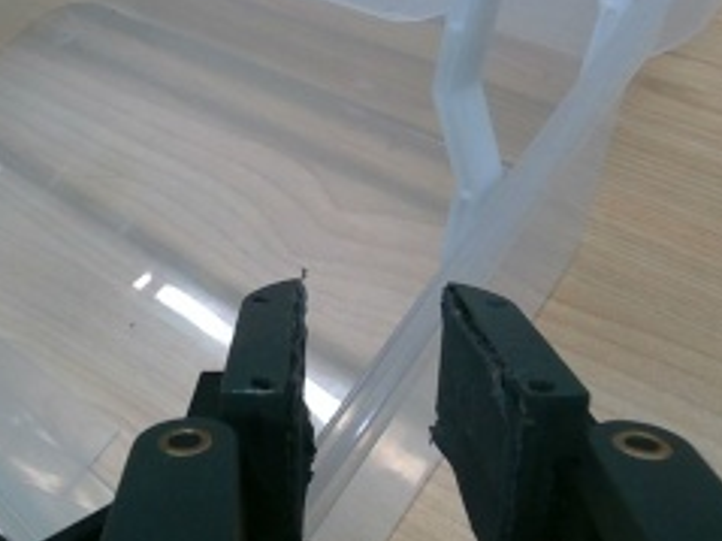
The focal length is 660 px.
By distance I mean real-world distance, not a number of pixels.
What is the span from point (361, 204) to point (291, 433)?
7.06 inches

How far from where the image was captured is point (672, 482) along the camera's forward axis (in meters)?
0.065

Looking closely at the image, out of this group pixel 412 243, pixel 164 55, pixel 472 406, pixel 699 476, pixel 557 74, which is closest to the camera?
pixel 699 476

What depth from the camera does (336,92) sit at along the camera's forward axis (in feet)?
0.931

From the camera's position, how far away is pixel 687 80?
10.25 inches

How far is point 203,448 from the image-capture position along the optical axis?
68mm

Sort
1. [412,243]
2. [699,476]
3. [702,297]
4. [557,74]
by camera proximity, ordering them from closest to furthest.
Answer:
[699,476] → [702,297] → [412,243] → [557,74]

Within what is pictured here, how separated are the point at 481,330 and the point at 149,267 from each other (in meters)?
0.185

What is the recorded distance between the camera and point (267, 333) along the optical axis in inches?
3.46

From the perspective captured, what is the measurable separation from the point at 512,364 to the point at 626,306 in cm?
14.8

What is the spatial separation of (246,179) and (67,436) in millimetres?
118

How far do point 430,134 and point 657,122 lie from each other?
83 millimetres

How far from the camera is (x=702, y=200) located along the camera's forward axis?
9.07 inches

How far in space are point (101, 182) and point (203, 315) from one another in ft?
0.291

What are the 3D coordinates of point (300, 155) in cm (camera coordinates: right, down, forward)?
(-2.5, -4.6, 26.7)

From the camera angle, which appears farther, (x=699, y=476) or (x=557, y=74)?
(x=557, y=74)

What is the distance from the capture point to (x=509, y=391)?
0.078 meters

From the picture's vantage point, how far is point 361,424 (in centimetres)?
10.6

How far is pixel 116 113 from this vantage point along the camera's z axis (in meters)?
0.298

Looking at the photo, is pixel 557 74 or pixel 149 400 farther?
pixel 557 74

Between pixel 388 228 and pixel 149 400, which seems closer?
pixel 149 400

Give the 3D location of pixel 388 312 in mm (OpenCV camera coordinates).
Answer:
(9, 14, 222)

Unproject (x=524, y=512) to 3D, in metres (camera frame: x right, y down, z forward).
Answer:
(0.019, 0.028, 0.076)
